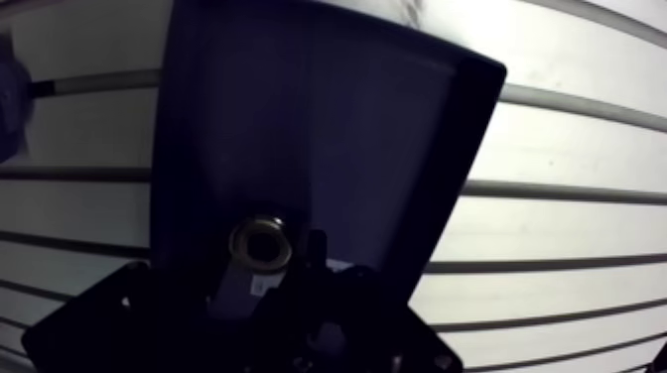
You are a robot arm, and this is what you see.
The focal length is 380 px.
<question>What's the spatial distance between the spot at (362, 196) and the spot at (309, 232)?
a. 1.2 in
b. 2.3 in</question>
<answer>a</answer>
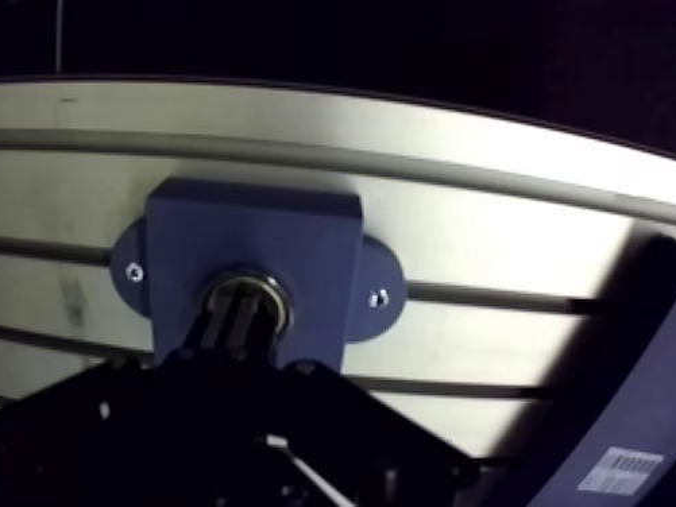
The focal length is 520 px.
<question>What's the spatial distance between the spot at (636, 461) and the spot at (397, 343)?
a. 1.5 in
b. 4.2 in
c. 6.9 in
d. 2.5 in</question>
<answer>c</answer>
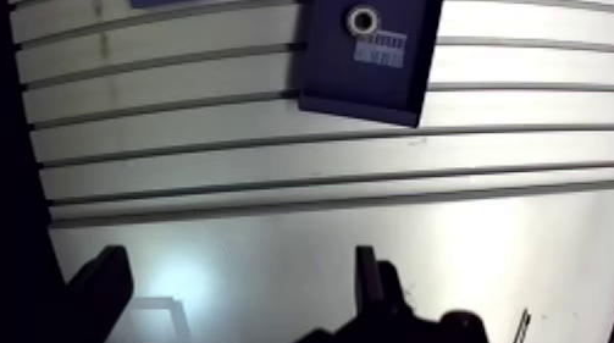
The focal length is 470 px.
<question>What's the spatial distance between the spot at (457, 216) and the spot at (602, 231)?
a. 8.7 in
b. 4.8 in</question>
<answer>a</answer>
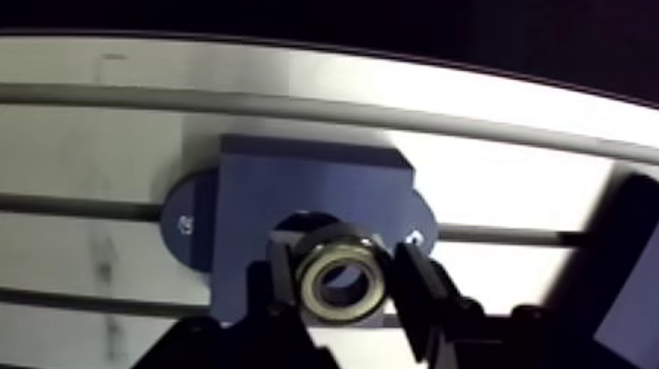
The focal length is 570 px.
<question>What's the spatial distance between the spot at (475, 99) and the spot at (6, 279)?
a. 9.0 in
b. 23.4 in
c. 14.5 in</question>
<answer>a</answer>
